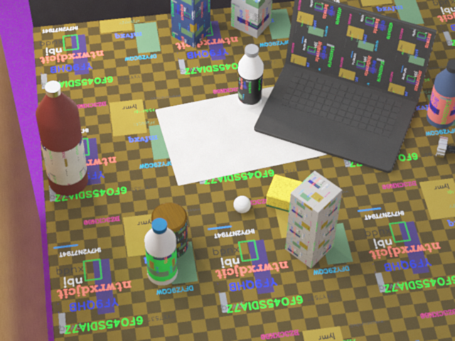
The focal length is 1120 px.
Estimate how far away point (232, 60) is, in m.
2.695
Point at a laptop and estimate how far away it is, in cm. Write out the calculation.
Location: (348, 83)
Opposite edges: (323, 153), (368, 10)
Apparent size = sqrt((368 - 323)^2 + (153 - 10)^2) = 150 px
Real size: about 33.5 cm
Distance from the camera = focal length * real size / apparent size = 1120 * 33.5 / 150 = 250.1 cm
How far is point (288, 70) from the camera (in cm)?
266.1
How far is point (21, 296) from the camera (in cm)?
252.9
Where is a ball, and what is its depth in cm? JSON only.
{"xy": [242, 204], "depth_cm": 239.7}
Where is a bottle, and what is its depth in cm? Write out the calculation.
Location: (62, 141)
Opposite edges: (40, 141), (82, 134)
Apparent size = sqrt((82 - 40)^2 + (141 - 134)^2) = 43 px
Real size: about 8.6 cm
Distance from the camera = focal length * real size / apparent size = 1120 * 8.6 / 43 = 224.0 cm
